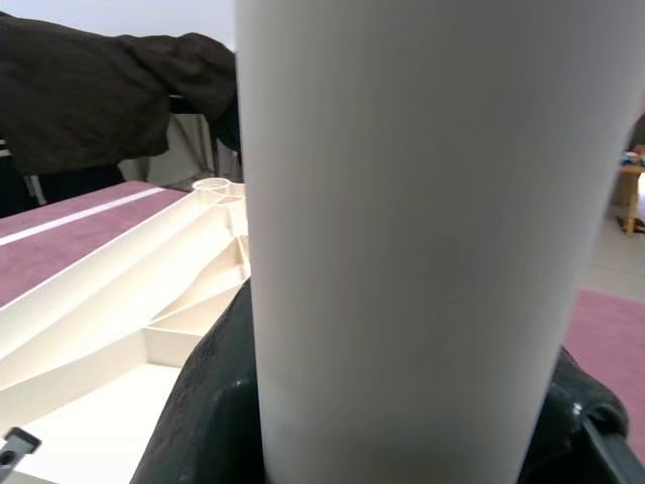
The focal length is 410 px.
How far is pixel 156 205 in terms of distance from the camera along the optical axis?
65.5 cm

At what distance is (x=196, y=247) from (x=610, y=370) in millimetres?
398

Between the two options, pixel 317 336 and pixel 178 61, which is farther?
pixel 178 61

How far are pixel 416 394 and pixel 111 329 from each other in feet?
1.06

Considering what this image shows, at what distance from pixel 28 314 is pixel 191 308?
124 millimetres

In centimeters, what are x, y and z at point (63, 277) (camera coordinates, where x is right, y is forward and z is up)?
(-21.6, 33.6, -3.6)

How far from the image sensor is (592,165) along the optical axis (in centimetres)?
4.5

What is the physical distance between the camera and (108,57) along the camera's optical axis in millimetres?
829

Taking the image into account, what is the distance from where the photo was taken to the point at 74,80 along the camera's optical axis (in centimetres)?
80.8

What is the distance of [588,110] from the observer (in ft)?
0.14

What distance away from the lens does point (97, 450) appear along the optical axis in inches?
9.07

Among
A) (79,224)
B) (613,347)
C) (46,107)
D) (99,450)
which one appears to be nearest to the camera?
(99,450)

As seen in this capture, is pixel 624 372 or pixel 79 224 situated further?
pixel 79 224

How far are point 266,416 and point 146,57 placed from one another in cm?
95.7

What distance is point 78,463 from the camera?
0.22 meters

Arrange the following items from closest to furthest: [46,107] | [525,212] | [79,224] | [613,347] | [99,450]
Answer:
[525,212] < [99,450] < [613,347] < [79,224] < [46,107]

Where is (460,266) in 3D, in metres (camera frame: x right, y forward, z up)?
(0.016, 0.046, -0.004)

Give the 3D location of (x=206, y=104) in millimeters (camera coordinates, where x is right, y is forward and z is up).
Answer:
(-262, 909, 295)

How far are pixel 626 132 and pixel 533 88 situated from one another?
0.02m

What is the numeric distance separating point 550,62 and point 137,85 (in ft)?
3.13

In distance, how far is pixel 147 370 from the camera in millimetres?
283

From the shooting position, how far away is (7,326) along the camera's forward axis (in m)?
0.29

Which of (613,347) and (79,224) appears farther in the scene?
(79,224)
